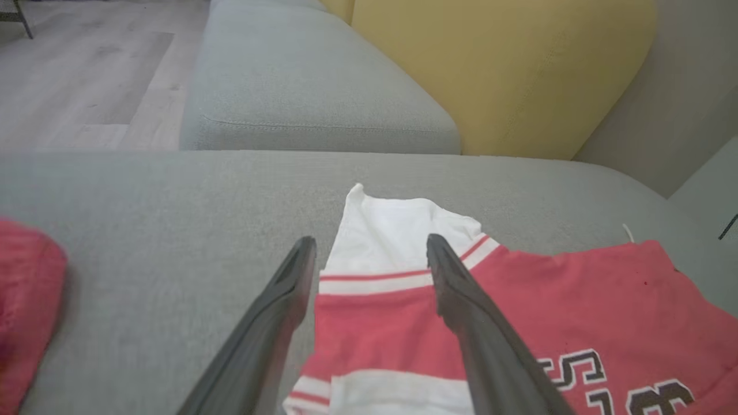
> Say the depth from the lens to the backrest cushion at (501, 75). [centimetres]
57.2 centimetres
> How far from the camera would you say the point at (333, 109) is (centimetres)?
51.4 centimetres
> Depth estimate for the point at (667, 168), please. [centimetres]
58.8 centimetres
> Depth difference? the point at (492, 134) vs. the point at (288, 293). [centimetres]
54.5 centimetres
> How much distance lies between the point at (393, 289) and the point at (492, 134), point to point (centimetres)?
54.8 centimetres
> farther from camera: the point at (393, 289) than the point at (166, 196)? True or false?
False
